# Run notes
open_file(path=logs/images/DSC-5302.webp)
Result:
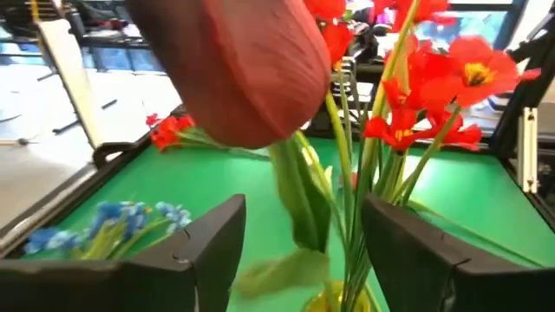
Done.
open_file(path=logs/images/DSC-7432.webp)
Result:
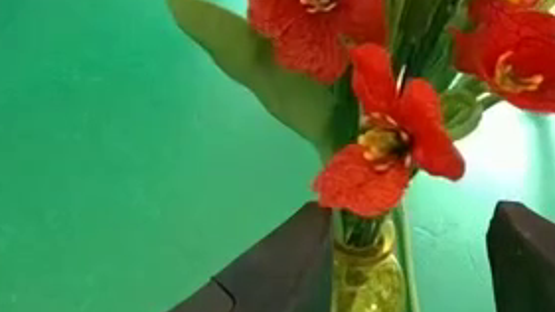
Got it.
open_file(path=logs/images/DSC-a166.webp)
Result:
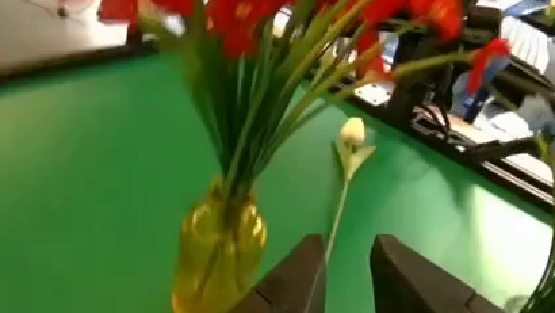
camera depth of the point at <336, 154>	63.0 cm.
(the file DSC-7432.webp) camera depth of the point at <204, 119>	49.4 cm.
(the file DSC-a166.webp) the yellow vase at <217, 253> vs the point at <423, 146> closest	The yellow vase at <217, 253>.
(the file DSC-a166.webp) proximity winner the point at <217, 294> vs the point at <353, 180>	The point at <217, 294>.
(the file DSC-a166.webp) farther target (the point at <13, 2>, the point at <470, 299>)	The point at <13, 2>.
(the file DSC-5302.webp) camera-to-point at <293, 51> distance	5.7 cm.
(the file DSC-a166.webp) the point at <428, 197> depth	60.2 cm.
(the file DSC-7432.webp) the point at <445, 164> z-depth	12.2 cm.
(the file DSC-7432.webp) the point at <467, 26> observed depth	12.7 cm.
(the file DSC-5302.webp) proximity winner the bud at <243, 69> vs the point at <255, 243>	The bud at <243, 69>.
